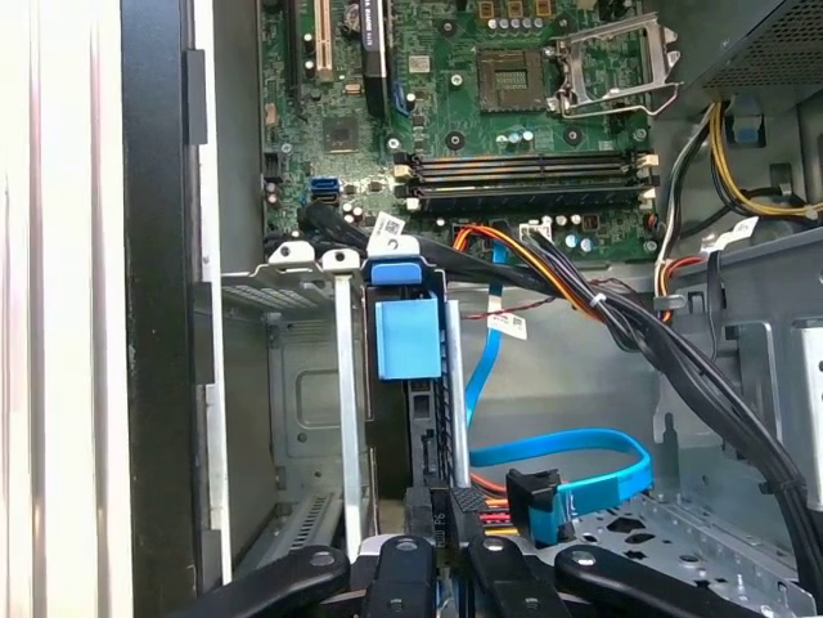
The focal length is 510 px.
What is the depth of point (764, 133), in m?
0.335
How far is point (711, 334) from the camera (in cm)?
25.2
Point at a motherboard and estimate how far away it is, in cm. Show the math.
Location: (416, 110)
Opposite edges: (265, 131), (648, 131)
Size in the image = 648 - 265 = 383 px
Actual size ~ 24.1 cm
Distance = focal length * actual size / size in the image = 510 * 24.1 / 383 = 32.1 cm
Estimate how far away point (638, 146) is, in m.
0.321
